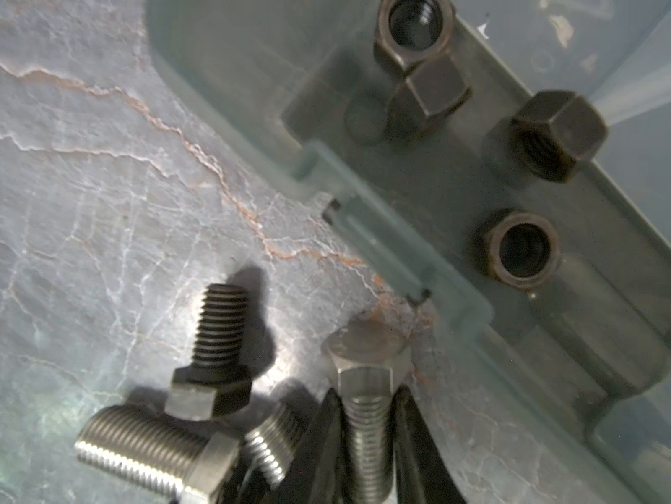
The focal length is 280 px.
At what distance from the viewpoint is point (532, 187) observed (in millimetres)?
83

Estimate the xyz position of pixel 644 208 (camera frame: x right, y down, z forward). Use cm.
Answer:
(9.7, -1.3, 7.9)

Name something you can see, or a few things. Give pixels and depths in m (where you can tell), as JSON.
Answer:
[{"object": "hex-head screw", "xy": [368, 375]}, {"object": "black screw", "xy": [214, 350], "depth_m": 0.087}, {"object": "thick silver screw", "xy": [149, 454], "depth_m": 0.095}]

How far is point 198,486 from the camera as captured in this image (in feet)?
0.283

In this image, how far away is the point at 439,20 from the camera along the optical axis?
0.074m

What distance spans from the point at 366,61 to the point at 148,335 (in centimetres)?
11.3

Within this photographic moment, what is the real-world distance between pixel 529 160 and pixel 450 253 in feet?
0.114

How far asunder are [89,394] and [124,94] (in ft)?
0.317

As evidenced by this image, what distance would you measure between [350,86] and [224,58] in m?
0.042

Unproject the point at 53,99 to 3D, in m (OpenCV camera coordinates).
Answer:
(-0.092, -0.047, 0.102)

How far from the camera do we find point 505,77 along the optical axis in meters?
0.081

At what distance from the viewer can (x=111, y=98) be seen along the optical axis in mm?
100

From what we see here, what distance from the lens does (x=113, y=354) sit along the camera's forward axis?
108mm

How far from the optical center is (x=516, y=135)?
0.079m

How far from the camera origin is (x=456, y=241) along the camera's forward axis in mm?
88
